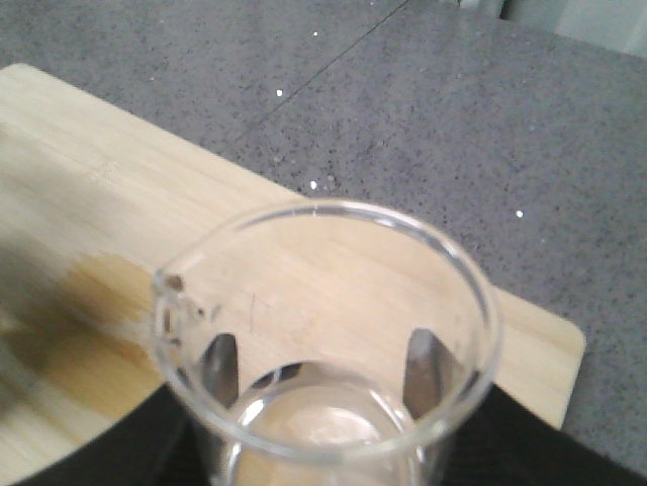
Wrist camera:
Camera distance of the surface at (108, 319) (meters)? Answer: ~0.203 meters.
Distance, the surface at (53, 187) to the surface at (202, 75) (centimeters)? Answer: ~15.6 centimeters.
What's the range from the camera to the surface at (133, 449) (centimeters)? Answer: ~7.0 centimeters.
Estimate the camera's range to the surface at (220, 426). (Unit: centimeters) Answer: ~7.7 centimeters.
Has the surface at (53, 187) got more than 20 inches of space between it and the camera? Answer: No.
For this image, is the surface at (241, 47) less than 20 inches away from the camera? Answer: Yes.
